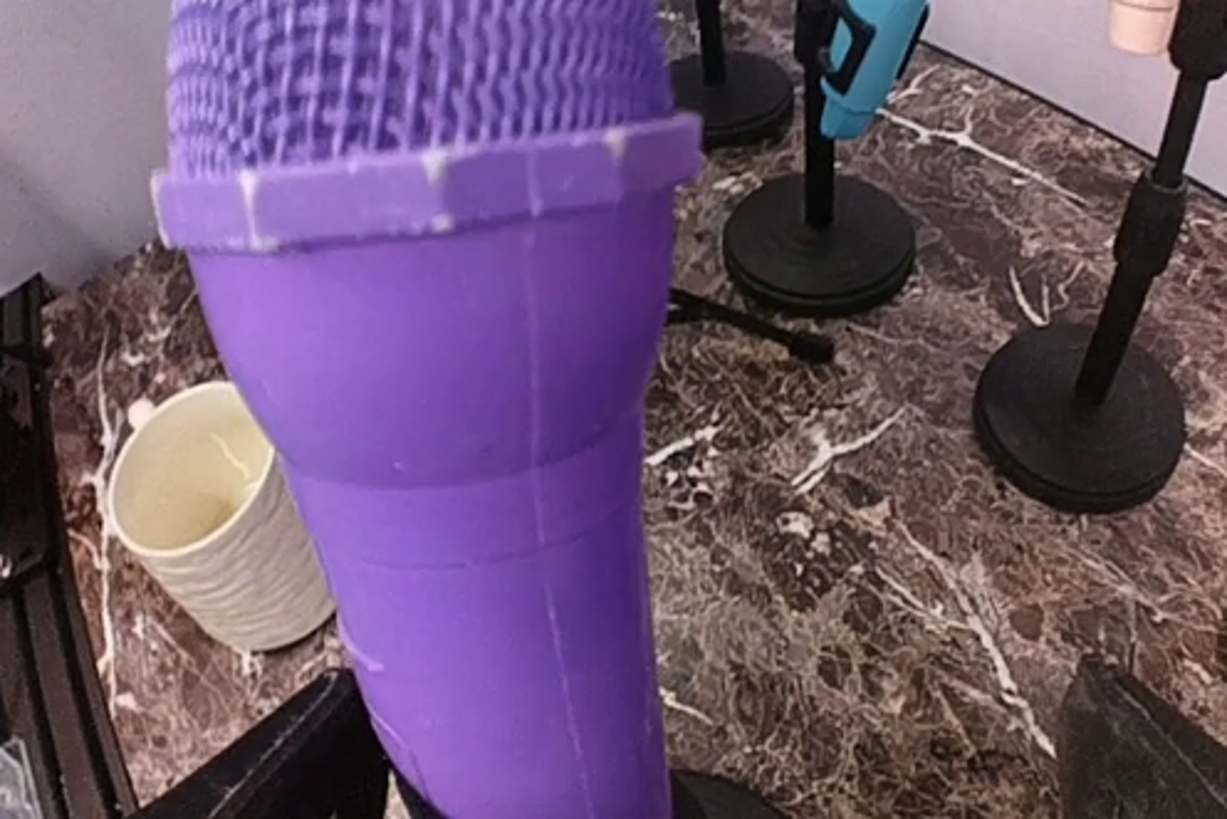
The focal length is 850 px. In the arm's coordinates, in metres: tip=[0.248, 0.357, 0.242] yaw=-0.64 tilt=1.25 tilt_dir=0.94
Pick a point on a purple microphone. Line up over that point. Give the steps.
Purple microphone: at (431, 147)
Going straight down, the gripper lands: below the image
Error right in the image ≈ -0.015 m
Error up in the image ≈ 0.014 m
Image right, in the arm's axes = (cos(yaw), sin(yaw)) = (cos(-0.64), sin(-0.64)) = (0.802, -0.597)
Image up, in the arm's axes = (-sin(yaw), cos(yaw)) = (0.597, 0.802)
Move = error right × image right + error up × image up = -0.015 × (0.802, -0.597) + 0.014 × (0.597, 0.802) = (-0.004, 0.020) m
New position = tip + move = (0.248, 0.357) + (-0.004, 0.020) = (0.244, 0.377) m
Distance to move = √((-0.004)² + 0.020²) = 0.02040 m
Already lined up (within 0.02 m)? 0.02040 ≥ 0.02, so no
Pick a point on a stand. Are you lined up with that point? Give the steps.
Stand: at (1079, 419)
Going straight down, the gripper lands: below the image
Error right in the image ≈ 0.160 m
Error up in the image ≈ 0.199 m
Image right, in the arm's axes = (cos(yaw), sin(yaw)) = (cos(-0.64), sin(-0.64)) = (0.802, -0.597)
Image up, in the arm's axes = (-sin(yaw), cos(yaw)) = (0.597, 0.802)
Move = error right × image right + error up × image up = 0.160 × (0.802, -0.597) + 0.199 × (0.597, 0.802) = (0.247, 0.064) m
New position = tip + move = (0.248, 0.357) + (0.247, 0.064) = (0.495, 0.421) m
Distance to move = √(0.247² + 0.064²) = 0.255 m
Lined up (within 0.02 m)? 0.255 ≥ 0.02, so no
